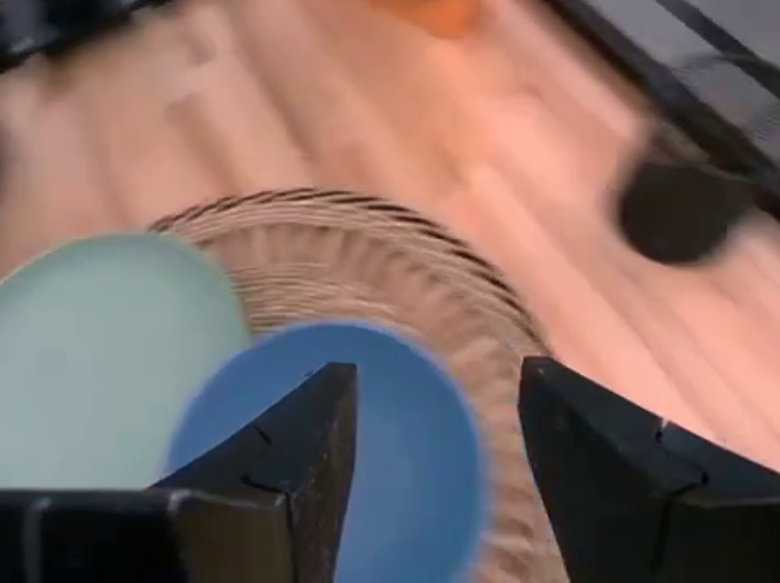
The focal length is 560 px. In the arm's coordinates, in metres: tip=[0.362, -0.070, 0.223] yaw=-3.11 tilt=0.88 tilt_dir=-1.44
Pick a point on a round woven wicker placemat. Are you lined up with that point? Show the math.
Round woven wicker placemat: pixel (333, 255)
Going straight down, the gripper lands at: (458, 491)
Offset right in the image ≈ -0.079 m
Offset up in the image ≈ 0.165 m
Image right, in the arm's axes = (cos(yaw), sin(yaw)) = (cos(-3.11), sin(-3.11)) = (-1.000, -0.032)
Image up, in the arm's axes = (-sin(yaw), cos(yaw)) = (0.032, -1.000)
Move = offset right × image right + offset up × image up = -0.079 × (-1.000, -0.032) + 0.165 × (0.032, -1.000) = (0.084, -0.162) m
Target = tip + move = (0.362, -0.070) + (0.084, -0.162) = (0.446, -0.232) m
Distance to move = √(0.084² + (-0.162)²) = 0.182 m
Lined up (within 0.02 m)? 0.182 ≥ 0.02, so no
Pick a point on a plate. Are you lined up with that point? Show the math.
Plate: pixel (92, 343)
Going straight down, the gripper lands at: (458, 491)
Offset right in the image ≈ -0.235 m
Offset up in the image ≈ 0.101 m
Image right, in the arm's axes = (cos(yaw), sin(yaw)) = (cos(-3.11), sin(-3.11)) = (-1.000, -0.032)
Image up, in the arm's axes = (-sin(yaw), cos(yaw)) = (0.032, -1.000)
Move = offset right × image right + offset up × image up = -0.235 × (-1.000, -0.032) + 0.101 × (0.032, -1.000) = (0.238, -0.093) m
Target = tip + move = (0.362, -0.070) + (0.238, -0.093) = (0.600, -0.163) m
Distance to move = √(0.238² + (-0.093)²) = 0.256 m
Lined up (within 0.02 m)? 0.256 ≥ 0.02, so no
